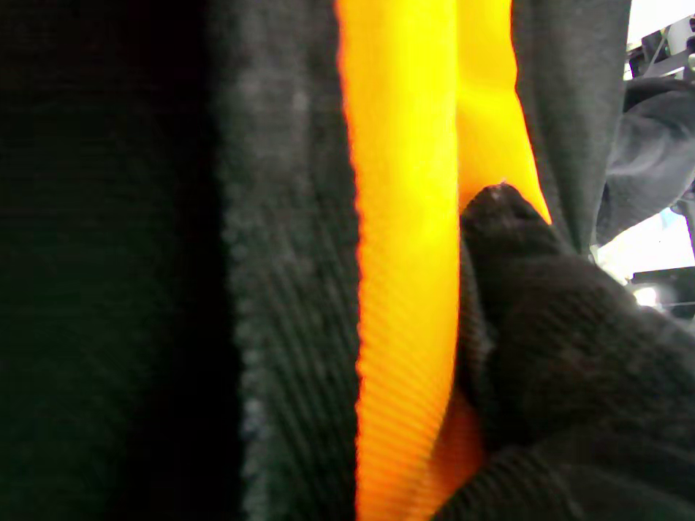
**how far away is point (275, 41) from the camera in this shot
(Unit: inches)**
2.0in

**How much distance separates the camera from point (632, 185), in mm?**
198mm

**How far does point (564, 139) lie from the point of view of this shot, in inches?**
5.2in

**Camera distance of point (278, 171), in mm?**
52mm

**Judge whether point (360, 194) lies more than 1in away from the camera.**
yep

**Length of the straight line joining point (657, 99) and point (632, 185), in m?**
0.046m

